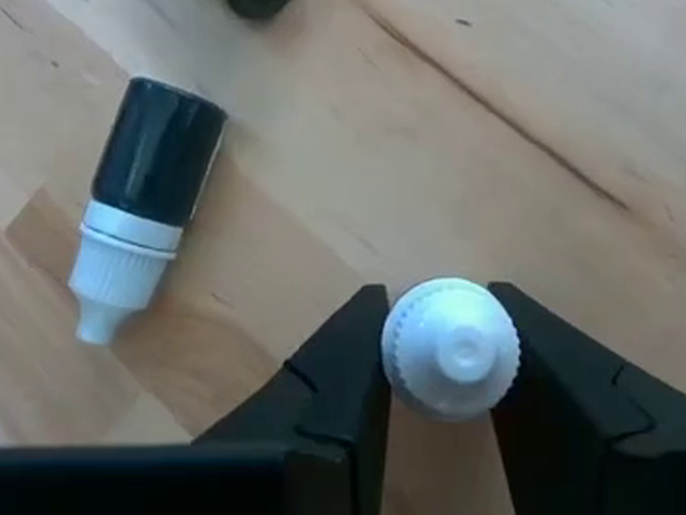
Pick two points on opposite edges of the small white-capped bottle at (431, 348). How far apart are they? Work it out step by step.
True span ≈ 1.8 cm
Opposite edges: (381, 348), (519, 348)
Apparent span = 519 - 381 = 138 px
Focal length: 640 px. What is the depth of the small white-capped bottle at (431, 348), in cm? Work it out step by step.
Depth = focal length * true span / apparent span = 640 * 1.8 / 138 = 8.3 cm
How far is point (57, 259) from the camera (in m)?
0.130
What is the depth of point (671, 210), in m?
0.107
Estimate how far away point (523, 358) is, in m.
0.082
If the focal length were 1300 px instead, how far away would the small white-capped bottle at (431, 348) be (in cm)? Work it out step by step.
Depth = focal length * true span / apparent span = 1300 * 1.8 / 138 = 17.0 cm
